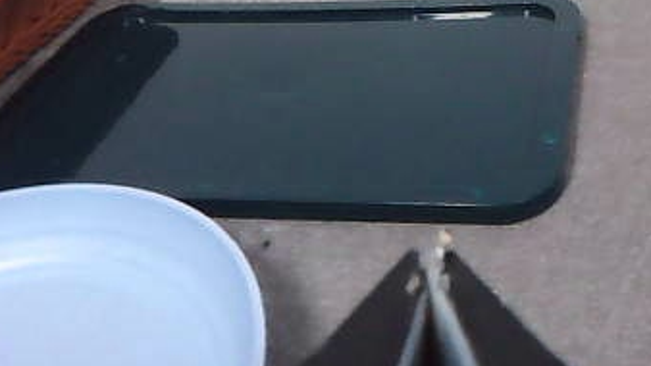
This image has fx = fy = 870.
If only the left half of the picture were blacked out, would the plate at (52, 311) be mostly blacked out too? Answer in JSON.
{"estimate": "yes"}
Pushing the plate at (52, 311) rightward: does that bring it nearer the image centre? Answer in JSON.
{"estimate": "yes"}
